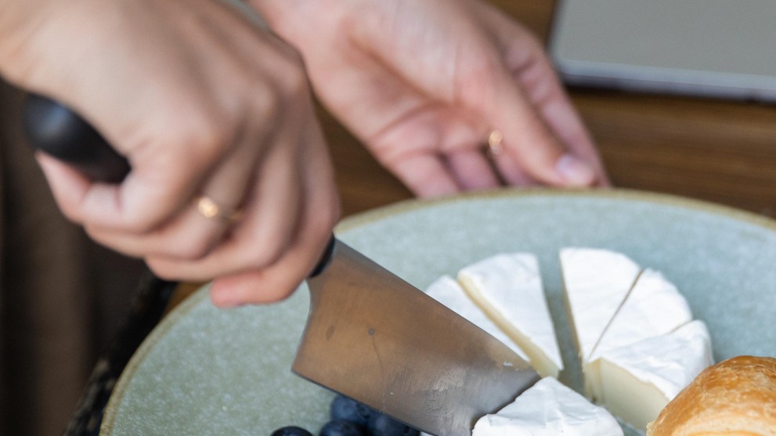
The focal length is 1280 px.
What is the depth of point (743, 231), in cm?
63.9
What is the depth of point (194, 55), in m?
0.457
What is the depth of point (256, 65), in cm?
47.3
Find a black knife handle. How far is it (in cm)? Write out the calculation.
Location: (90, 147)
Endpoints: (23, 113), (327, 263)
Size in pixels = sqrt((327 - 23)**2 + (263 - 113)**2) = 339 px
Actual size ~ 11.5 cm
Depth = focal length * actual size / size in pixels = 1280 * 11.5 / 339 = 43.4 cm
